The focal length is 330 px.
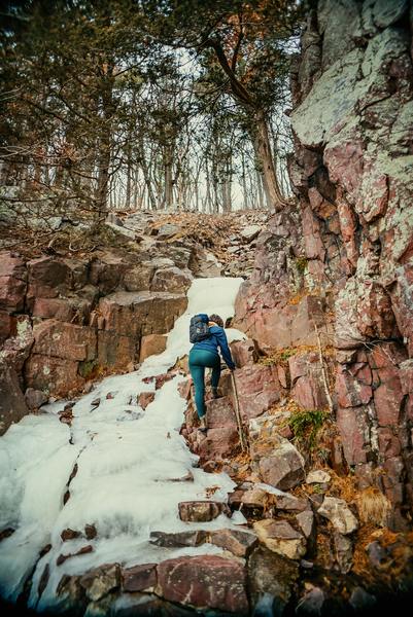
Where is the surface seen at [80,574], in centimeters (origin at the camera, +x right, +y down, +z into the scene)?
(-138, 292, 362)

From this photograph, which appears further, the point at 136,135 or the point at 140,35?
the point at 136,135

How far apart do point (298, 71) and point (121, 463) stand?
8842mm

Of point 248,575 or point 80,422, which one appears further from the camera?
point 80,422

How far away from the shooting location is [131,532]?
13.5 feet

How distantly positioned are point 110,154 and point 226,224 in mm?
10692

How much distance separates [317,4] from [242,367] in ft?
25.4

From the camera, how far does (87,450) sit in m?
5.50

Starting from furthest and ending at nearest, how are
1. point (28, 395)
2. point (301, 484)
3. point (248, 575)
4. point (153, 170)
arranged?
1. point (153, 170)
2. point (28, 395)
3. point (301, 484)
4. point (248, 575)

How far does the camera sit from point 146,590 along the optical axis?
335 centimetres

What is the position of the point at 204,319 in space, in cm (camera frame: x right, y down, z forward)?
(-4, 22, 670)

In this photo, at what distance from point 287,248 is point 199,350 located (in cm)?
379

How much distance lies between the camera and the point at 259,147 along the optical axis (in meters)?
10.8

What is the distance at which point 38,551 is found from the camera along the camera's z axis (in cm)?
413

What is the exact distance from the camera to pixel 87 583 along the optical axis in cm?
346

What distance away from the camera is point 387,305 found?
14.6ft

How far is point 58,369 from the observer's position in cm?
811

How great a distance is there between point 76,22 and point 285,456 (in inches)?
254

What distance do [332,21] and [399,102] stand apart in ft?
9.38

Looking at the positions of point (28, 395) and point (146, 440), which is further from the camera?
point (28, 395)

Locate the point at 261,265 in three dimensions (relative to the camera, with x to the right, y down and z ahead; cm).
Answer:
(145, -113, 874)

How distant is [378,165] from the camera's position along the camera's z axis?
486 cm

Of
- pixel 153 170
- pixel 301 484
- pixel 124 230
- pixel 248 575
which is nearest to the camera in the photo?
pixel 248 575
